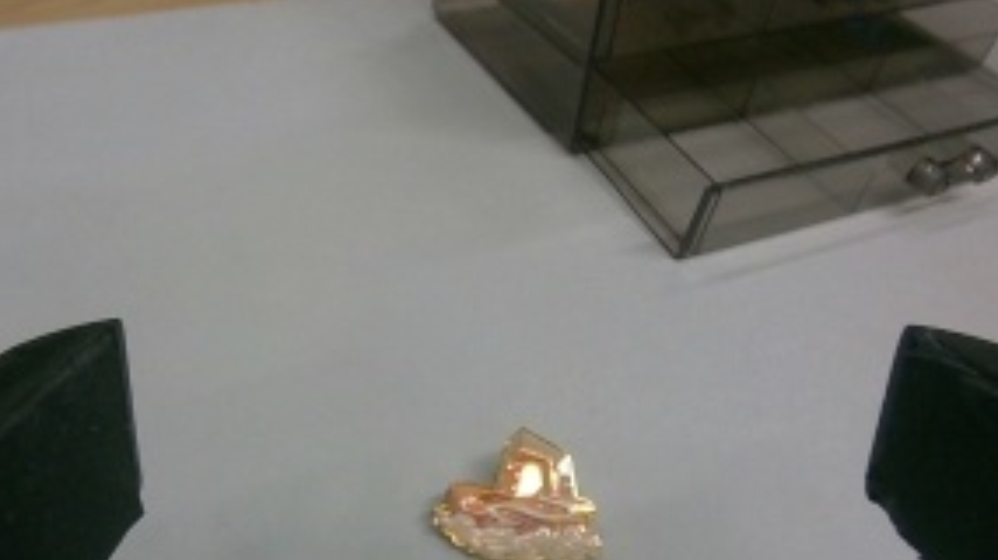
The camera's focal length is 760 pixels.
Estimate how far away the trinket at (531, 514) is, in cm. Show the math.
Real size ≈ 3.0 cm
Edge pixels: (478, 559), (575, 479)
Size in pixels = √((575 − 478)² + (559 − 479)²) = 126 px
Depth = focal length × real size ÷ size in pixels = 760 × 3.0 ÷ 126 = 18.1 cm
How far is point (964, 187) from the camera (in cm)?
29.7
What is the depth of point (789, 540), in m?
0.186
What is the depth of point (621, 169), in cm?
28.0
